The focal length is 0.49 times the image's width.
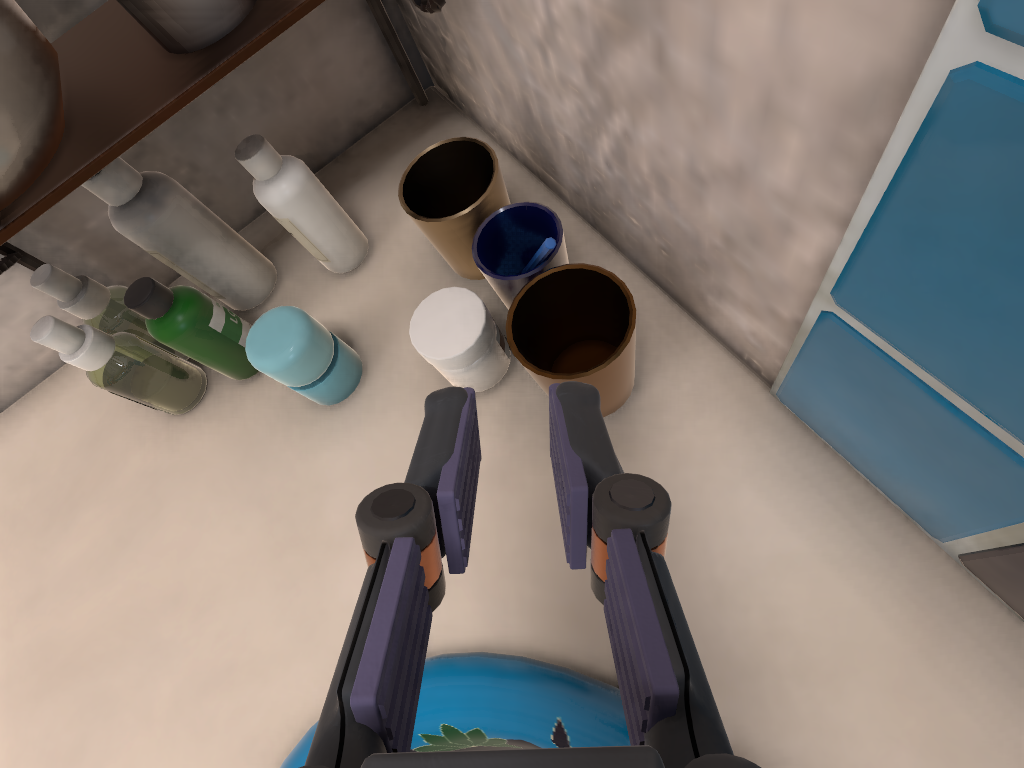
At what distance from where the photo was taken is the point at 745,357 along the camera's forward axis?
29.5 centimetres

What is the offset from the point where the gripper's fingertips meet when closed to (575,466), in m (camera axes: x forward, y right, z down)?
(-0.025, 0.013, 0.000)

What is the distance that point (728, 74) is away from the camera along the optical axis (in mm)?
167

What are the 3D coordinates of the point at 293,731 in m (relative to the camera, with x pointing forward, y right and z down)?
(0.287, -0.121, 0.192)

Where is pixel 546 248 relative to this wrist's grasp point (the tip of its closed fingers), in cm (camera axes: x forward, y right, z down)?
(11.9, 1.6, -8.4)

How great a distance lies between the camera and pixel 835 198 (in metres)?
0.164

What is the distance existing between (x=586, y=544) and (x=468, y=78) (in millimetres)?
378

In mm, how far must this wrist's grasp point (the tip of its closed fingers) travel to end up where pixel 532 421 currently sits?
183

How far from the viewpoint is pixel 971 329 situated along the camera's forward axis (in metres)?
0.144

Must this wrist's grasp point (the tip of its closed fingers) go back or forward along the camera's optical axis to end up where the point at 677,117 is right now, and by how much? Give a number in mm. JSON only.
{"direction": "forward", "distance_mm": 69}

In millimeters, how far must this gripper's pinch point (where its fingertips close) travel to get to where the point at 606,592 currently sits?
46

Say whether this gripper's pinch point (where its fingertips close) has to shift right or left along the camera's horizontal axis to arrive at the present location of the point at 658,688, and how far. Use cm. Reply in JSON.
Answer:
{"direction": "right", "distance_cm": 1.9}

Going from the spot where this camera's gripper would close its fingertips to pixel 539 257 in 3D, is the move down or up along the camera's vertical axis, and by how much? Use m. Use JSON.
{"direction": "up", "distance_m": 0.085}

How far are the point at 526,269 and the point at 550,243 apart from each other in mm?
68

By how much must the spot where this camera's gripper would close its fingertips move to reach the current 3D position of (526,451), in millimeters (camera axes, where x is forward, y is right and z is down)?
(176, 8, 23)

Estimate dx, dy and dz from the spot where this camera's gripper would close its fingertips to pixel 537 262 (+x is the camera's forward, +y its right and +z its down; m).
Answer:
(0.153, 0.014, -0.085)

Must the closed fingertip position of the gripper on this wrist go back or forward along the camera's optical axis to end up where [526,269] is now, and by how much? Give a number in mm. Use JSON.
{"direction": "forward", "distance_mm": 184}

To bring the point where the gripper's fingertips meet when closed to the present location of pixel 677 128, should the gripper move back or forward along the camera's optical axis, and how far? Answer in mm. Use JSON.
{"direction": "forward", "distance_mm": 74}

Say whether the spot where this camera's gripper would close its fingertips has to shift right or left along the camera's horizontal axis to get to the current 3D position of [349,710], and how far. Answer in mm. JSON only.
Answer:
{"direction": "left", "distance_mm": 23}
